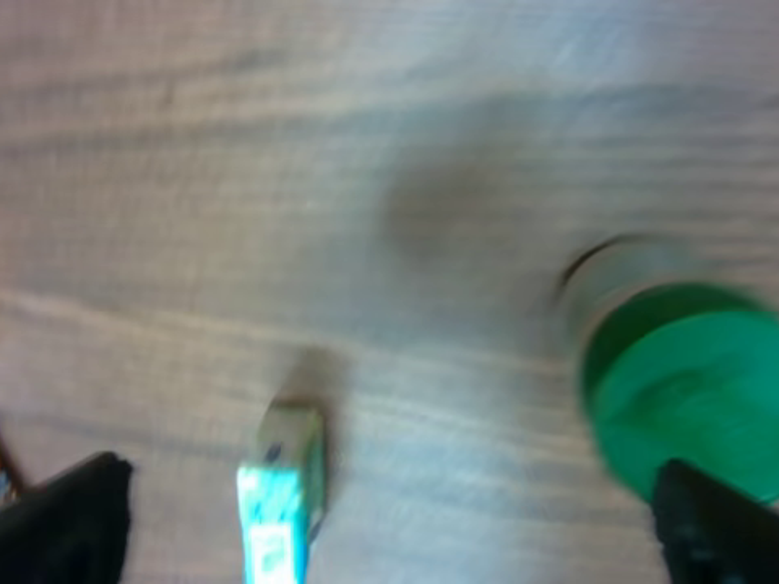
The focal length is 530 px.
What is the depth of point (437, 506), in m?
0.271
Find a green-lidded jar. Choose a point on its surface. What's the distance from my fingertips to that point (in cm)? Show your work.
Where the fingertips would meet: pixel (404, 483), depth ≈ 9.5 cm
Green-lidded jar: pixel (711, 391), depth ≈ 14.1 cm
Ahead = object depth − fingertip depth = 14.1 − 9.5 = 4.6 cm
Right of the fingertips ≈ 8.3 cm
Down from the fingertips ≈ -0.7 cm
Straight-line distance = √(ahead² + right² + down²) = √(4.6² + 8.3² + (-0.7)²) = 9.5 cm
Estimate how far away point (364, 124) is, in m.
0.214
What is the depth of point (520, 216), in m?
0.217
